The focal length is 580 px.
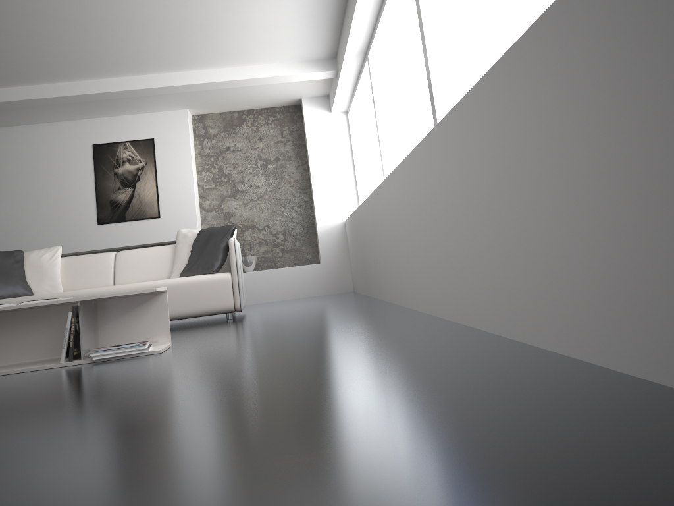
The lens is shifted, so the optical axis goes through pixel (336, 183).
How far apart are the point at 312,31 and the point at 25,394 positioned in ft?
13.5

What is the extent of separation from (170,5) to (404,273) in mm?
2785

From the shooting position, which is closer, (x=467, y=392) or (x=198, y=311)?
(x=467, y=392)

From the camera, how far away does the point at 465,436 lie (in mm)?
969

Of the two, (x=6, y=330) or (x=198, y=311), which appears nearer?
(x=6, y=330)

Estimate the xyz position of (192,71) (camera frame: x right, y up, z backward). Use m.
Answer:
(-1.50, 1.16, -6.02)

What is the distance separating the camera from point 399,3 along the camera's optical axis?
172 inches

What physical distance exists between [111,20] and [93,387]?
11.5ft

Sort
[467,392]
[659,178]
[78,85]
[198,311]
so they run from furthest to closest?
1. [78,85]
2. [198,311]
3. [467,392]
4. [659,178]

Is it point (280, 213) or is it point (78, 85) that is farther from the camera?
point (280, 213)

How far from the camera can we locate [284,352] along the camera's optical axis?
229cm

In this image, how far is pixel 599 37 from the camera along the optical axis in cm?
122

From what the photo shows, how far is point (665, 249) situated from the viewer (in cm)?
108

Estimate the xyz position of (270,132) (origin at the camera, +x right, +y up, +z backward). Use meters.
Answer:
(-0.88, 0.67, -7.62)

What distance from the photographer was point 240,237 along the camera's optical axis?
7.39 metres

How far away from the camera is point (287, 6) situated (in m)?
4.85

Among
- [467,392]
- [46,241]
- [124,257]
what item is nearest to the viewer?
[467,392]

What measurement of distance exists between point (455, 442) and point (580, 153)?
0.74 metres

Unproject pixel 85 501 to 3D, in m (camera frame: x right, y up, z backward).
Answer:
(-0.38, -0.48, -0.88)

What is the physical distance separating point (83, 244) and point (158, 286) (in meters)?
2.85

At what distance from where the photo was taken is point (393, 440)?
3.27 ft

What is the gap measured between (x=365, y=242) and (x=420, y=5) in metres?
2.61

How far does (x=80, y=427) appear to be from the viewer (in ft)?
4.59
